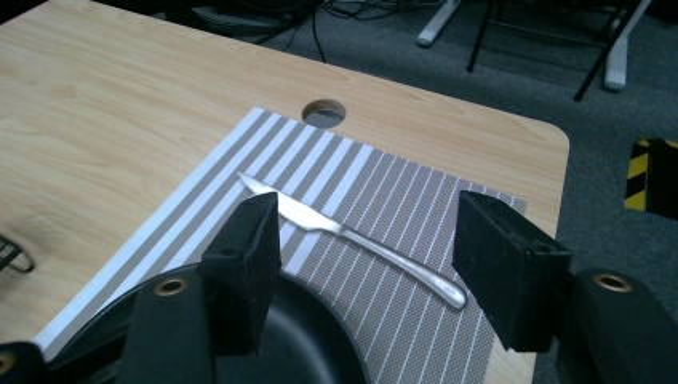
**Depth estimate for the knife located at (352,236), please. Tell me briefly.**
Roughly 289 millimetres.

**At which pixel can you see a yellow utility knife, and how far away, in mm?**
No yellow utility knife in view, so I can't say.

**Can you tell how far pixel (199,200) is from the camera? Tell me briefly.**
Estimated at 324 millimetres.

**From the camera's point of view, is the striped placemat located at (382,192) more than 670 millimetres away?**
no

